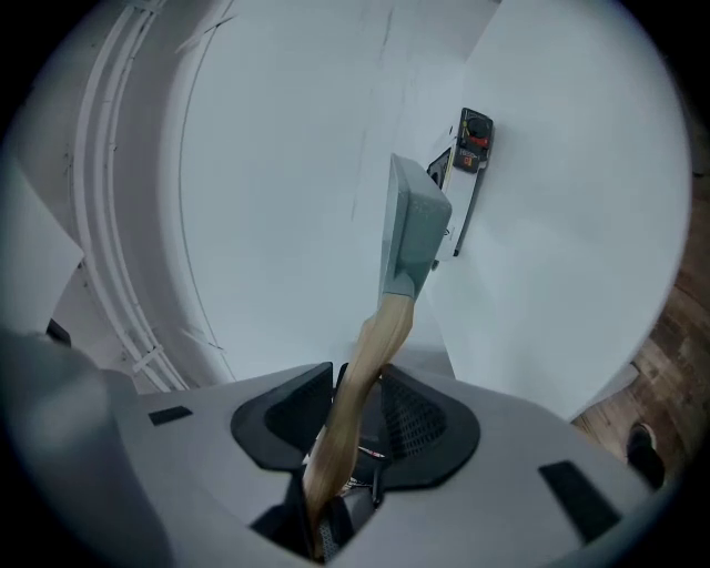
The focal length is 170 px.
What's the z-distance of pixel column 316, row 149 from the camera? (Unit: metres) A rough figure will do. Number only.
0.52
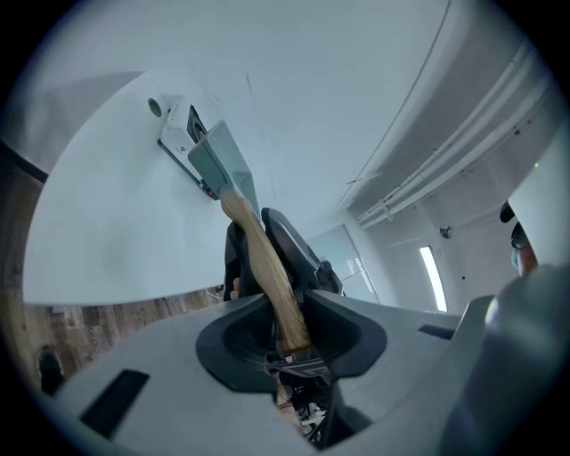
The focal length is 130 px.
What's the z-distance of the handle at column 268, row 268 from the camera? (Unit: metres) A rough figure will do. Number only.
0.10
